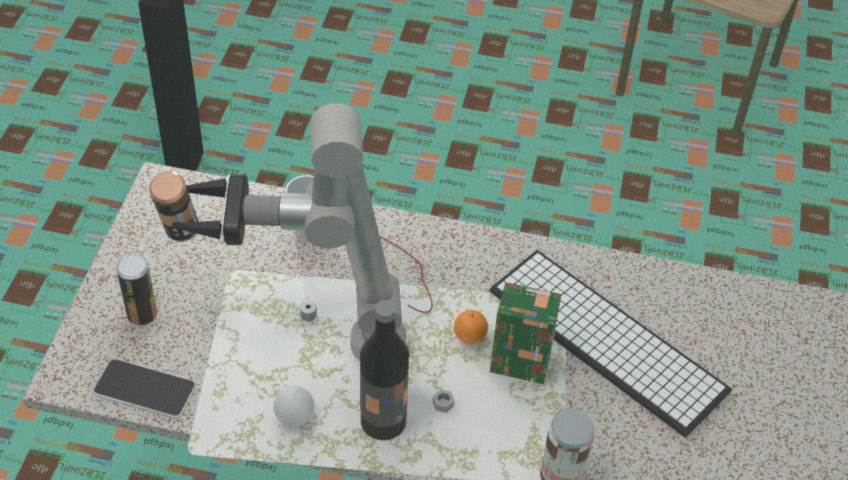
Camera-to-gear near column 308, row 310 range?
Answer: 7.3 feet
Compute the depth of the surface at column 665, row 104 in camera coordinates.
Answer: 13.2 feet
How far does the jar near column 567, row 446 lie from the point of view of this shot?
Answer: 6.4 feet
